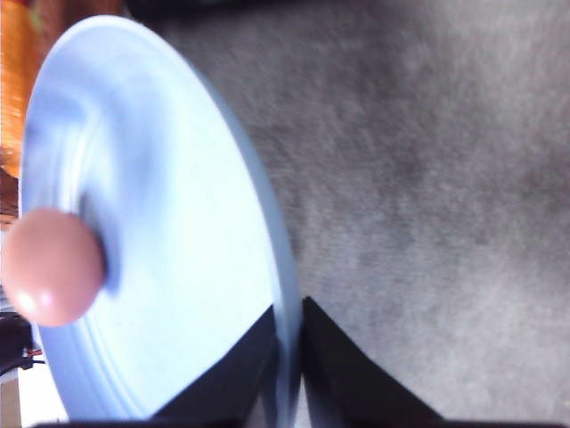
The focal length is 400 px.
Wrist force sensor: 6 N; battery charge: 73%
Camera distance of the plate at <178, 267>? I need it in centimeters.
It's about 16.3 cm away.
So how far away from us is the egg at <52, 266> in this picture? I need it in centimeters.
The camera is 17.7 cm from the egg at <52, 266>.
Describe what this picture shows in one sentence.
A close-up view shows a tilted pale blue plate with a smooth pinkish-brown, egg-like object by it, and a dark gripper at the plate's rim.
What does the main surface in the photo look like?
It is a mottled grey surface.
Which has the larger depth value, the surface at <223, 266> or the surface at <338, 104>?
The surface at <338, 104> lies farther out.
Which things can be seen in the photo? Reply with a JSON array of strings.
["pale blue plate", "pinkish-brown rounded object", "dark gripper fingers", "orange object at the left edge", "black object at the top edge"]
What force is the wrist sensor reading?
The wrist force sensor reads 6 N.
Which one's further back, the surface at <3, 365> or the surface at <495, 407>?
The surface at <3, 365> is further.
